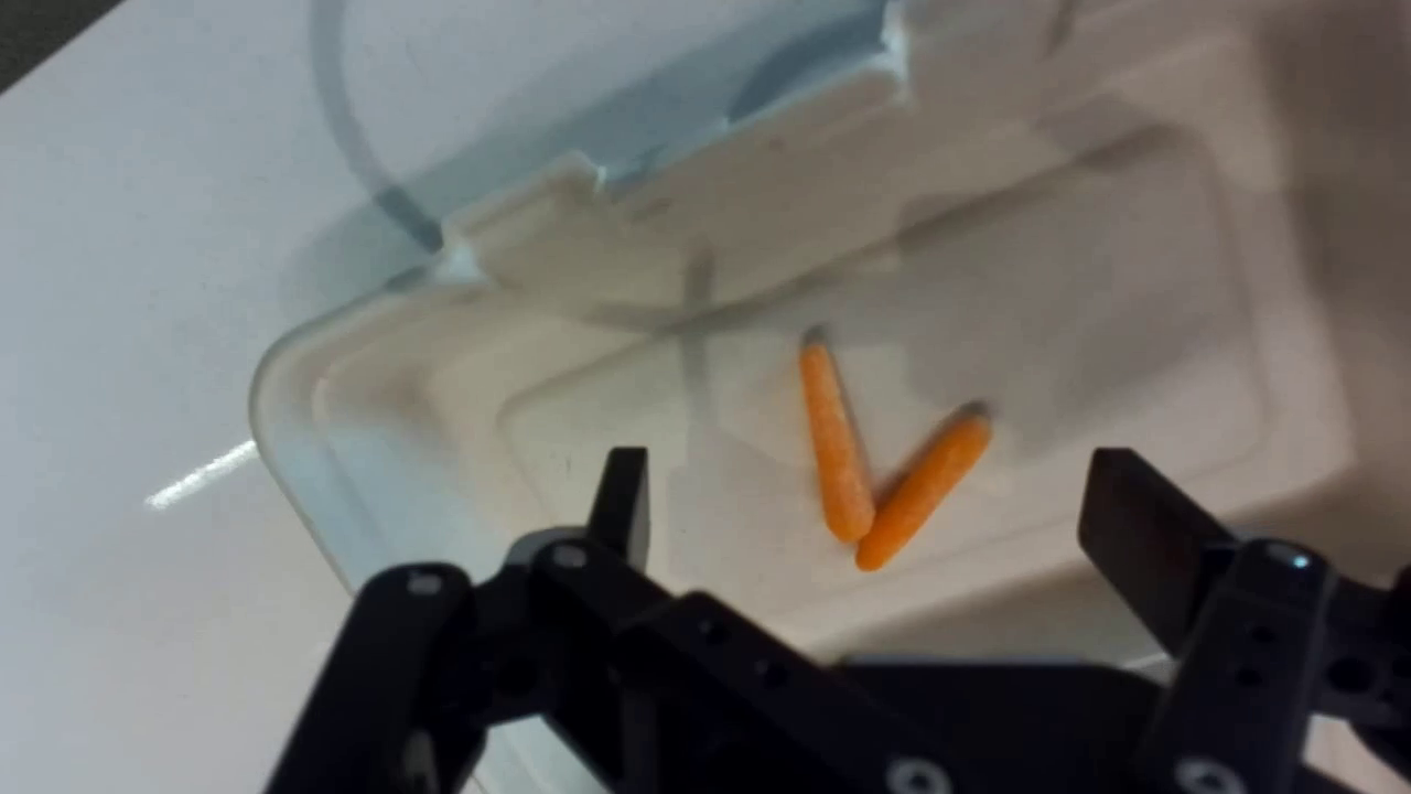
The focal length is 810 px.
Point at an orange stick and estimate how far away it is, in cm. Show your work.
Position in the image: (962, 442)
Edges: (860, 568), (985, 415)
Size in the image = √((985 − 860)² + (568 − 415)²) = 198 px
Real size ≈ 4.5 cm
Distance from the camera = focal length × real size / size in the image = 810 × 4.5 / 198 = 18.4 cm
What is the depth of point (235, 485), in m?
0.207
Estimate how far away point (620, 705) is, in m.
0.098
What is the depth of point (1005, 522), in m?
0.192
